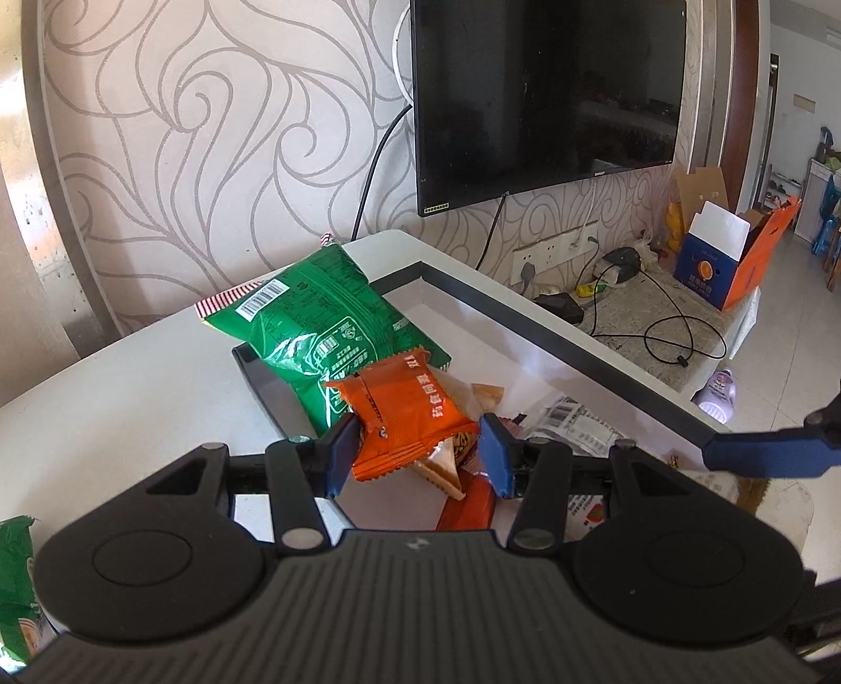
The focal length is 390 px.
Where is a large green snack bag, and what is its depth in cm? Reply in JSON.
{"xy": [316, 321], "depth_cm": 20.8}
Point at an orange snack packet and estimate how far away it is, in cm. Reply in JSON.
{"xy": [404, 409], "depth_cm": 14.7}
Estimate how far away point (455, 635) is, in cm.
3.9
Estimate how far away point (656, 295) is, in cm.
101.8
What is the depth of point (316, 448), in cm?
10.6
